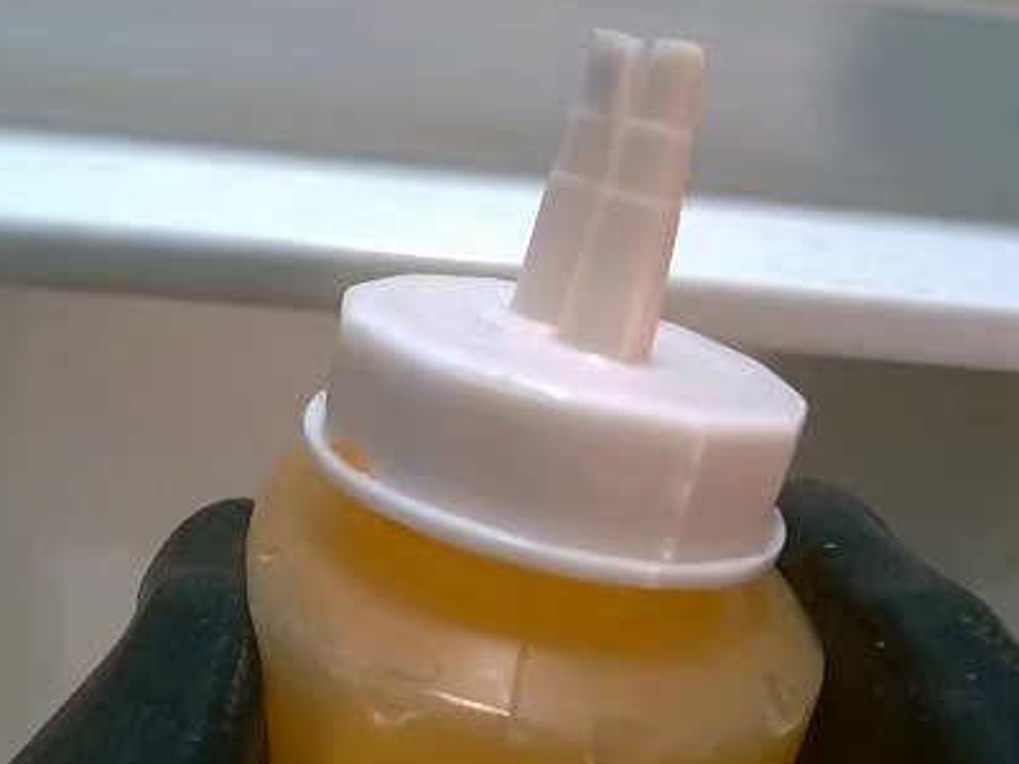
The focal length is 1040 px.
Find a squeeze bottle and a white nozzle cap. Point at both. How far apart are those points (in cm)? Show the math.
Squeeze bottle: pixel (543, 663), depth ≈ 6.3 cm
White nozzle cap: pixel (533, 421), depth ≈ 5.9 cm
Gap across the image ≈ 1.4 cm
Depth gap = 6.3 - 5.9 = 0.4 cm
Total distance = sqrt(gap across the image^2 + depth gap^2) = sqrt(1.4^2 + 0.4^2) = 1.5 cm
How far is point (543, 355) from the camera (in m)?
0.064
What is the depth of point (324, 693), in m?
0.064
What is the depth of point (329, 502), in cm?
6.9
